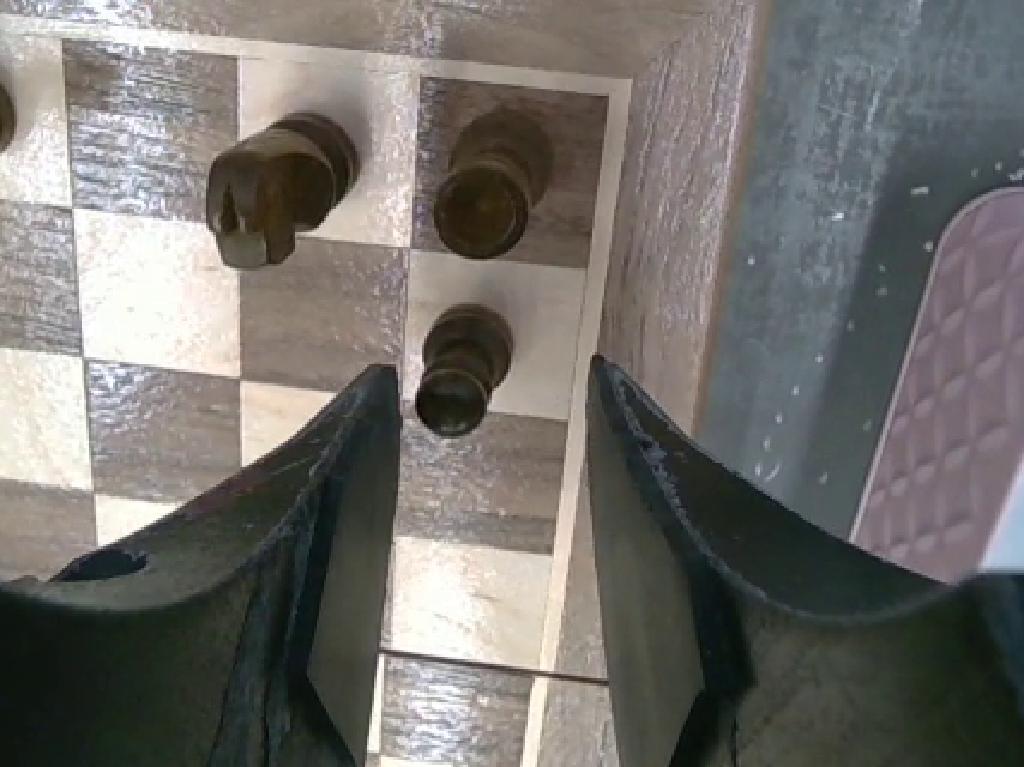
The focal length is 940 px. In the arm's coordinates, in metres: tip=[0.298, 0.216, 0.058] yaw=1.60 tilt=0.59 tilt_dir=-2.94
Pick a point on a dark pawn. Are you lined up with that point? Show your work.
Dark pawn: at (466, 348)
Where the gripper would land: (494, 382)
Offset right in the image ≈ -0.005 m
Offset up in the image ≈ 0.003 m
Image right, in the arm's axes = (cos(yaw), sin(yaw)) = (cos(1.60), sin(1.60)) = (-0.029, 1.000)
Image up, in the arm's axes = (-sin(yaw), cos(yaw)) = (-1.000, -0.029)
Move = offset right · image right + offset up · image up = -0.005 · (-0.029, 1.000) + 0.003 · (-1.000, -0.029) = (-0.003, -0.005) m
Goal = tip + move = (0.298, 0.216) + (-0.003, -0.005) = (0.295, 0.211) m
Length of the move = √((-0.003)² + (-0.005)²) = 0.006 m
Lined up (within 0.02 m)? 0.006 < 0.02, so yes
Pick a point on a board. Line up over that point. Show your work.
Board: at (8, 353)
Where the gripper would land: (494, 382)
Offset right in the image ≈ -0.095 m
Offset up in the image ≈ -0.008 m (measured in the arm's xy plane; from this camera angle, the point appears above the landing spot)
Image right, in the arm's axes = (cos(yaw), sin(yaw)) = (cos(1.60), sin(1.60)) = (-0.029, 1.000)
Image up, in the arm's axes = (-sin(yaw), cos(yaw)) = (-1.000, -0.029)
Move = offset right · image right + offset up · image up = -0.095 · (-0.029, 1.000) + (-0.008) · (-1.000, -0.029) = (0.011, -0.095) m
Goal = tip + move = (0.298, 0.216) + (0.011, -0.095) = (0.309, 0.121) m
Length of the move = √(0.011² + (-0.095)²) = 0.096 m
Lined up before moving (within 0.02 m)? 0.096 ≥ 0.02, so no
